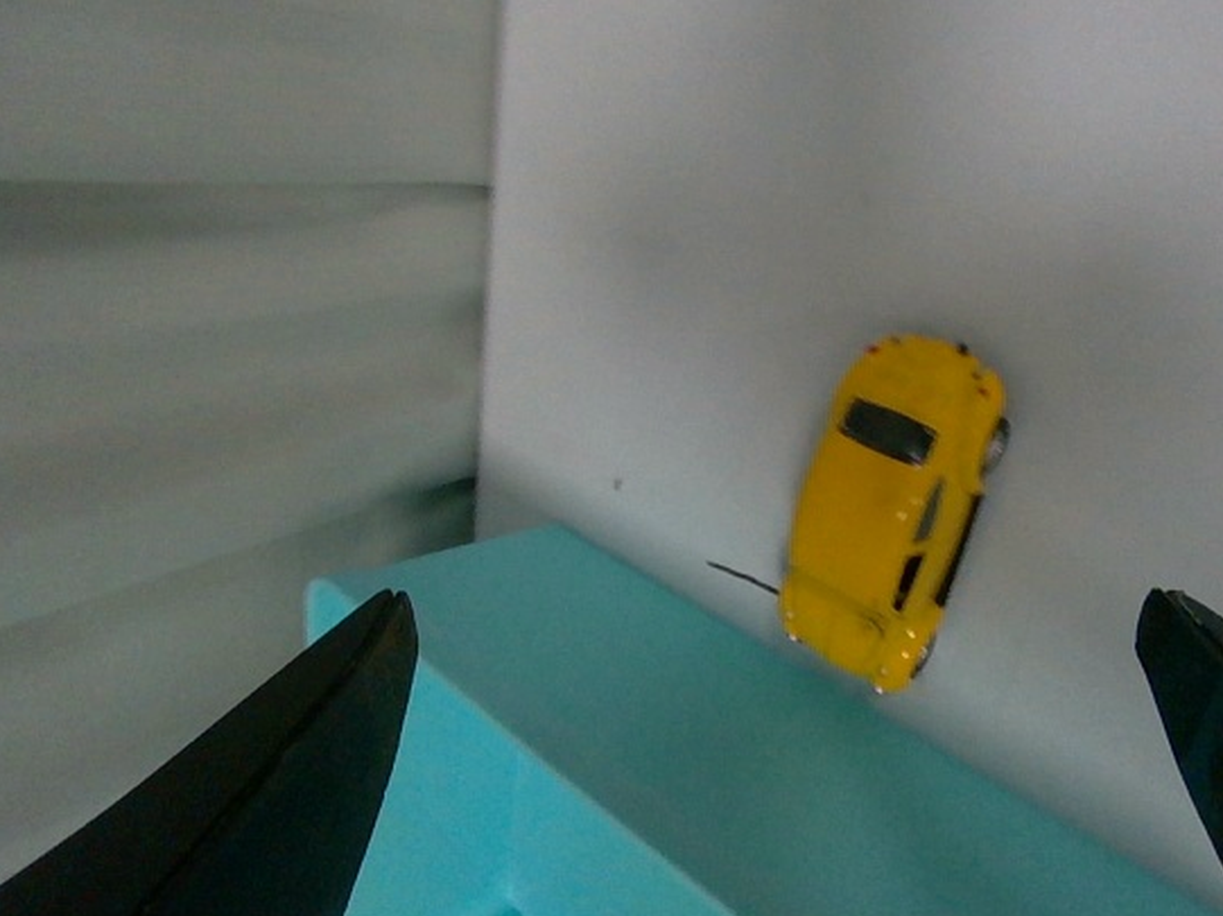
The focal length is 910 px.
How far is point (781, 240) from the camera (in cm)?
29.1
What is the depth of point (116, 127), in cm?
24.1
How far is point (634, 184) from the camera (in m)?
0.325
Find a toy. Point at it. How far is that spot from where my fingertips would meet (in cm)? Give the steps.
Where the fingertips would meet: at (760, 596), depth ≈ 10.2 cm
Toy: at (891, 507), depth ≈ 23.7 cm
Ahead = object depth - fingertip depth = 23.7 - 10.2 = 13.5 cm
Right of the fingertips ≈ 4.6 cm
Down from the fingertips ≈ 0.5 cm
Straight-line distance = sqrt(ahead^2 + right^2 + down^2) = sqrt(13.5^2 + 4.6^2 + 0.5^2) = 14.3 cm
